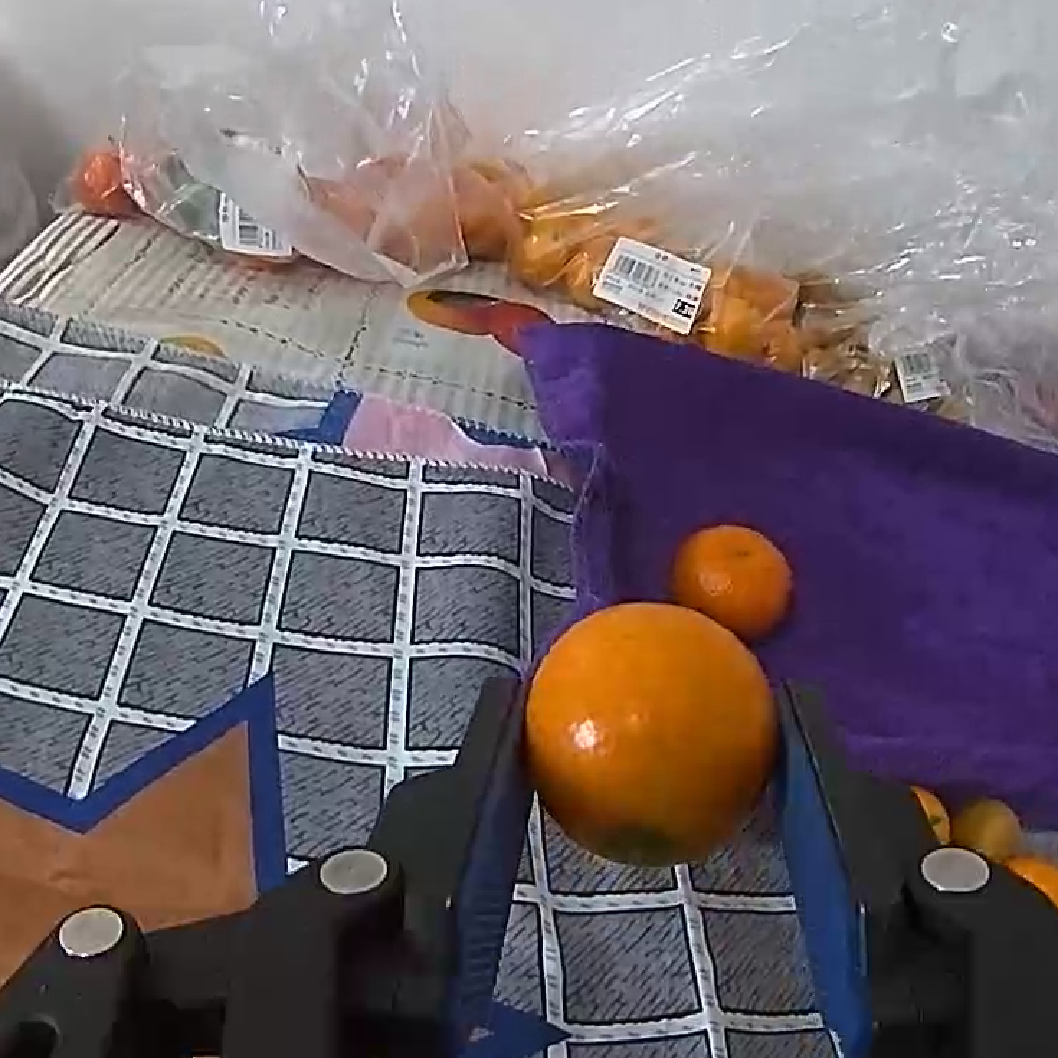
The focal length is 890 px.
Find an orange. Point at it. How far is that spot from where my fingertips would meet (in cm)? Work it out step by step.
Where the fingertips would meet: at (647, 710), depth ≈ 13.1 cm
Orange: at (652, 716), depth ≈ 9.9 cm
Forward = object depth − fingertip depth = 9.9 − 13.1 = -3.2 cm
Right of the fingertips ≈ 0.1 cm
Down from the fingertips ≈ -0.8 cm
Straight-line distance = √(forward² + right² + down²) = √((-3.2)² + 0.1² + (-0.8)²) = 3.3 cm
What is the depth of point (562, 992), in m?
0.20
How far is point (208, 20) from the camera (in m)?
0.43
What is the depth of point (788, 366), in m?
0.47
